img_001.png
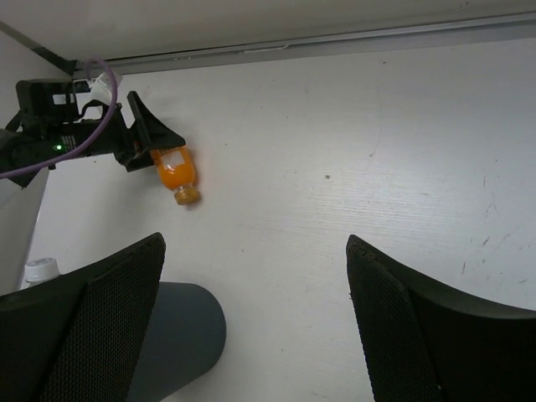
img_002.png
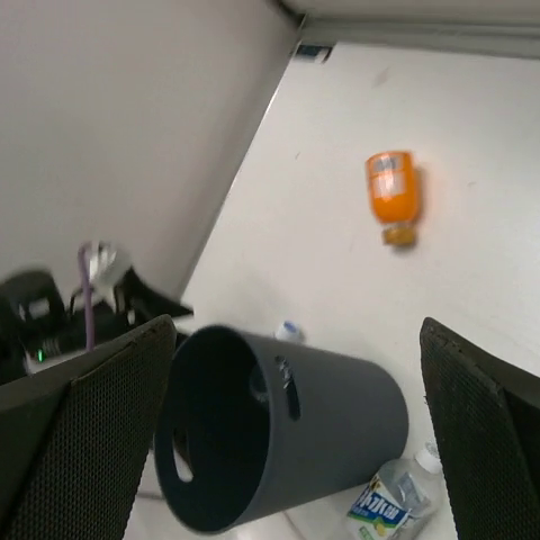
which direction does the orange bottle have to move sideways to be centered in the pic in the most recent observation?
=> Left.
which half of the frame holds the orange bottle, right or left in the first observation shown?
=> Left.
